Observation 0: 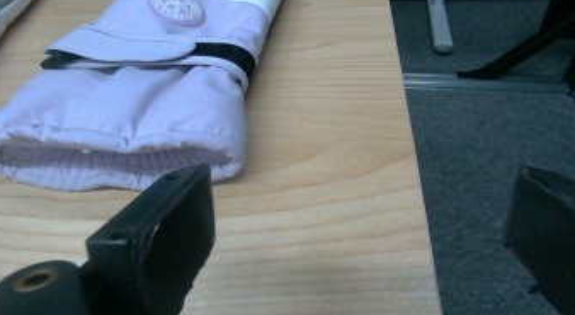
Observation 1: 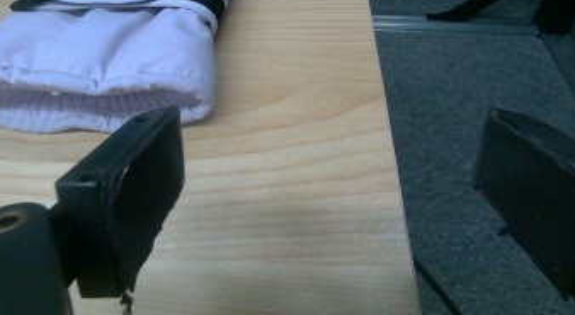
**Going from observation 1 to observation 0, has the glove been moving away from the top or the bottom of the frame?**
the top

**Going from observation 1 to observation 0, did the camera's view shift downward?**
no

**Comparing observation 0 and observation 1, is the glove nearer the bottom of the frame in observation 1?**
no

